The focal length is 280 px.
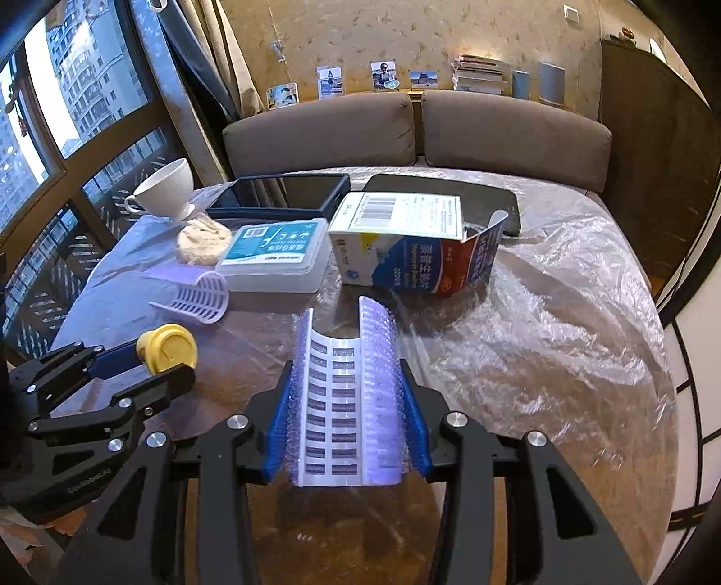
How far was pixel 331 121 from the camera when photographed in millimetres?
1007

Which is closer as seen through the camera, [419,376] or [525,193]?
[419,376]

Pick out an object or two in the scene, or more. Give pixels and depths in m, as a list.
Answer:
- counter (563,360): 0.123 m
- purple ribbed tray (345,405): 0.090 m

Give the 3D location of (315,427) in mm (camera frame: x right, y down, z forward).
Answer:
(-11, 41, 84)

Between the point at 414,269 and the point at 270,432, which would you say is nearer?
the point at 270,432

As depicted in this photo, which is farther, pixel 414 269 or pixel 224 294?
pixel 224 294

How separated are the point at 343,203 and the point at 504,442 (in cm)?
15.8

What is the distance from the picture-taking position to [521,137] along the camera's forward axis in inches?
32.71

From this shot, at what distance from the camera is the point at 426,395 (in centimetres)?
9.0

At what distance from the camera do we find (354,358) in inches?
3.97

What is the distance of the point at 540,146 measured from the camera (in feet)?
2.693

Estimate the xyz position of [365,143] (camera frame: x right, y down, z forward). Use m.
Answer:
(0.076, -0.690, 1.050)

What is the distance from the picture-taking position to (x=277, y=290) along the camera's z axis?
19.4cm

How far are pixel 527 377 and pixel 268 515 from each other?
155mm

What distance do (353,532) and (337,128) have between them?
1.266m

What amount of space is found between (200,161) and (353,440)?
161.3 centimetres

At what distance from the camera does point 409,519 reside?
0.097 m

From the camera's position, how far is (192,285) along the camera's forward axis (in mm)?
163
